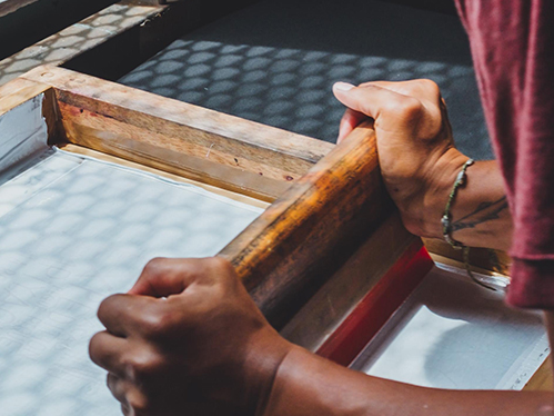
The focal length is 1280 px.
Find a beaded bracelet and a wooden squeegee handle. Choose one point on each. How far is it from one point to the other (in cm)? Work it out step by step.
Beaded bracelet: pixel (449, 224), depth ≈ 70.4 cm
Wooden squeegee handle: pixel (312, 226), depth ≈ 66.8 cm
Offset across the image ≈ 7.9 cm
Depth offset = 70.4 − 66.8 = 3.6 cm
Straight-line distance = √(offset across the image² + depth offset²) = √(7.9² + 3.6²) = 8.7 cm
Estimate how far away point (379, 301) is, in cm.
69.4
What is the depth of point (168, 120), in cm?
81.8
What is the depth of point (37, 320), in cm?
68.9
